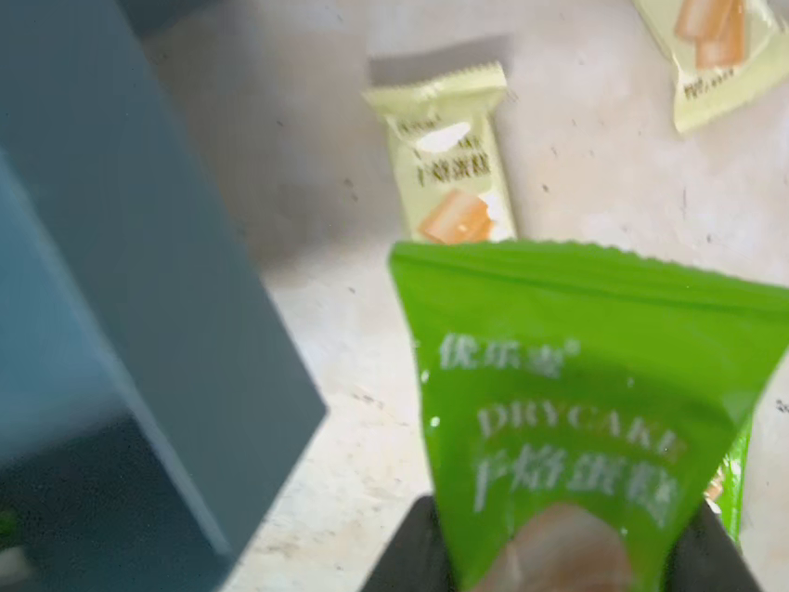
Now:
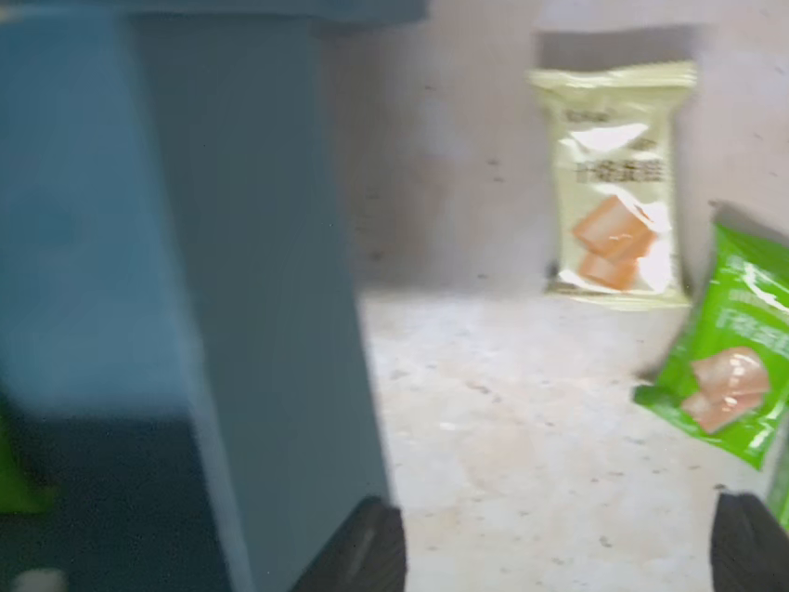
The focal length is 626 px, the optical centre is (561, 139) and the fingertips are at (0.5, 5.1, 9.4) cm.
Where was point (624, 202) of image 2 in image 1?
[462, 195]
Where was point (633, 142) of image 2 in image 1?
[461, 141]
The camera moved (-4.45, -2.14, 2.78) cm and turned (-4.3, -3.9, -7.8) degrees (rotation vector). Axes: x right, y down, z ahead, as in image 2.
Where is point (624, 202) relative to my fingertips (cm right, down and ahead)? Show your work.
Match in image 1: (462, 195)
Lens distortion: small
Corrected for the turn = (462, 195) rotated by (4.3, 3.9, 7.8) degrees = (502, 137)
Shift in x = 502 − 624 = -122 px
Pixels from centre = 502 − 561 = -59 px
Depth = (focal length × move right − pixels from centre × move ahead) ÷ shift = (626 × (-4.45) − (-59) × 2.78) ÷ (-122) = (-2785.7 − (-164.02)) ÷ (-122) = -2621.68 ÷ (-122) = 21.5 cm
Right of the camera ≈ 2.2 cm
Down from the camera ≈ 2.0 cm
From the fingertips = (right, down, depth) − fingertips = (2.2, 2.0, 21.5) − (0.5, 5.1, 9.4) = (1.7, -3.1, 12.1) cm
Is that point where the fingertips would close? no
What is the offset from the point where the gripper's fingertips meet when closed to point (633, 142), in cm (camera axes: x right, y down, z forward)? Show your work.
Match in image 1: (461, 141)
Lens distortion: small
Corrected for the turn = (461, 141) rotated by (4.3, 3.9, 7.8) degrees = (508, 84)
Shift in x = 508 − 633 = -125 px
Pixels from centre = 508 − 561 = -53 px
Depth = (focal length × move right − pixels from centre × move ahead) ÷ shift = (626 × (-4.45) − (-53) × 2.78) ÷ (-125) = (-2785.7 − (-147.34)) ÷ (-125) = -2638.36 ÷ (-125) = 21.1 cm
Right of the camera = (x − centre x) × depth ÷ focal length = (633 − 561) × 21.1 ÷ 626 = 2.4 cm
Down from the camera = (y − centre y) × depth ÷ focal length = (142 − 139) × 21.1 ÷ 626 = 0.1 cm
From the fingertips = (right, down, depth) − fingertips = (2.4, 0.1, 21.1) − (0.5, 5.1, 9.4) = (1.9, -5.0, 11.7) cm
Is that point where the fingertips would close? no
